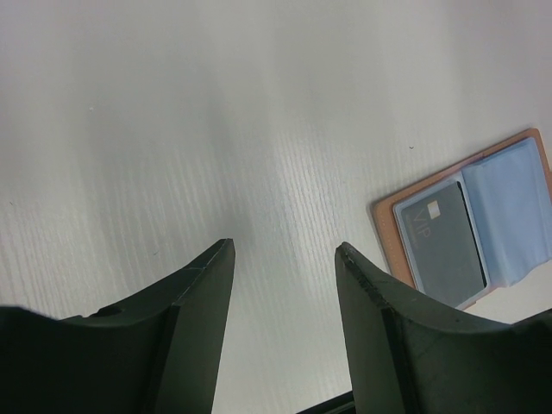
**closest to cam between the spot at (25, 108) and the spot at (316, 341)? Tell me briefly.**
The spot at (25, 108).

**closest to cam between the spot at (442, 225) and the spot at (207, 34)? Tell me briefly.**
The spot at (207, 34).

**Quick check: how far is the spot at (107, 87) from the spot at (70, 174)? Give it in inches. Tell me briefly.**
That's roughly 2 inches.

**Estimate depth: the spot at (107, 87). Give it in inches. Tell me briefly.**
Somewhere near 7 inches.

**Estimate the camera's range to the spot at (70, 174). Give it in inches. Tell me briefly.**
I'd say 7 inches.

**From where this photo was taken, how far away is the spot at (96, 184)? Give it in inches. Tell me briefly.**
Somewhere near 7 inches.

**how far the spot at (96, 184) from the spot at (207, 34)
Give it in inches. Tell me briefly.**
They're about 4 inches apart.

